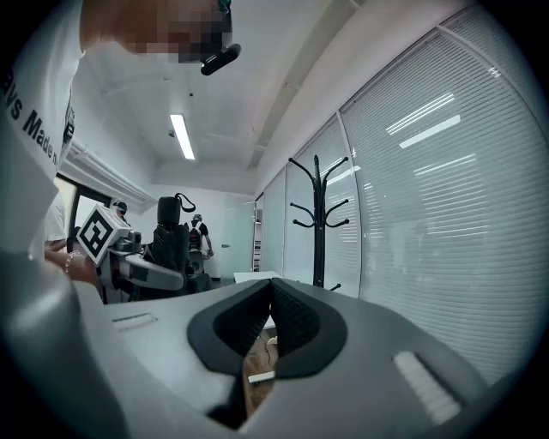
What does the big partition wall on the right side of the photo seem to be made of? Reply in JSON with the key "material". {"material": "glass"}
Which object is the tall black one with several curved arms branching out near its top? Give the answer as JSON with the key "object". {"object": "coat rack"}
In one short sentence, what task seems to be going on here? Someone seems to be using a hand-held gripper in an office-like room, perhaps to record a demonstration.
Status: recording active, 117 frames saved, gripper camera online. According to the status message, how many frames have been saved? 117 frames
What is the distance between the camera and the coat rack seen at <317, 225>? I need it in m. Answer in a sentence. Its depth is about 0.75 meters.
